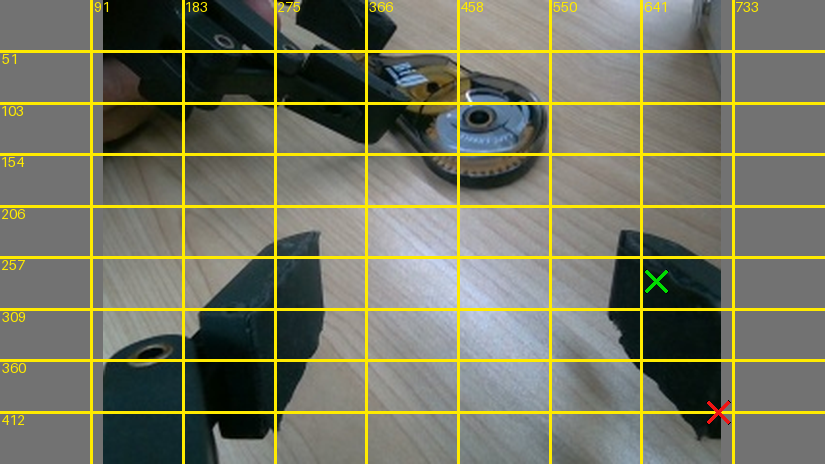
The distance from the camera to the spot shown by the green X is 0.07 m.
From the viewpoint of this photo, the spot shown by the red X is 0.06 m away.
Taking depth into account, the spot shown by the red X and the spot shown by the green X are 0.02 m apart.
